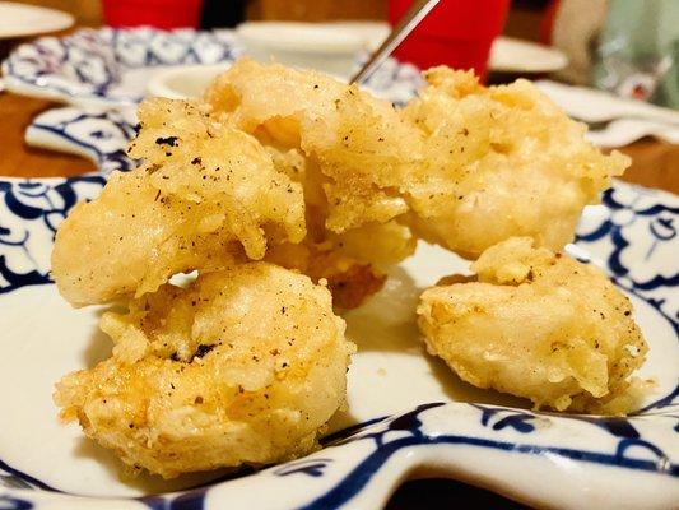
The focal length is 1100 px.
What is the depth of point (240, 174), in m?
0.21
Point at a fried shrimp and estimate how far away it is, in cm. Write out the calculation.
Position in the image: (215, 372)
Edges: (63, 416), (343, 334)
Span in pixels = sqrt((343 - 63)^2 + (416 - 334)^2) = 292 px
True span ≈ 5.2 cm
Depth = focal length * true span / span in pixels = 1100 * 5.2 / 292 = 19.6 cm
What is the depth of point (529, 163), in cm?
25.1
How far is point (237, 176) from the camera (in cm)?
21.1
